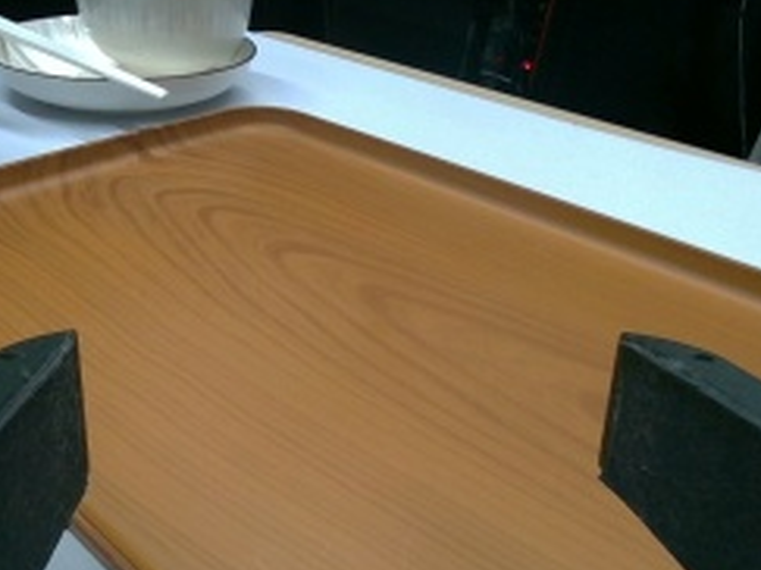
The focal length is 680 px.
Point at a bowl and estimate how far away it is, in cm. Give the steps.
Position in the image: (164, 17)
Opposite edges: (82, 18), (248, 18)
Span in pixels = 248 - 82 = 166 px
Real span ~ 10.3 cm
Depth = focal length * real span / span in pixels = 680 * 10.3 / 166 = 42.2 cm
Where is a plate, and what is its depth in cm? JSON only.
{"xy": [70, 89], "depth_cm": 38.7}
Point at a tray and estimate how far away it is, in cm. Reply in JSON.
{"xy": [349, 311], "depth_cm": 25.0}
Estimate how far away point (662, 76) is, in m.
1.619
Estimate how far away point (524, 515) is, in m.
0.177
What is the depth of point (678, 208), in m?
0.359
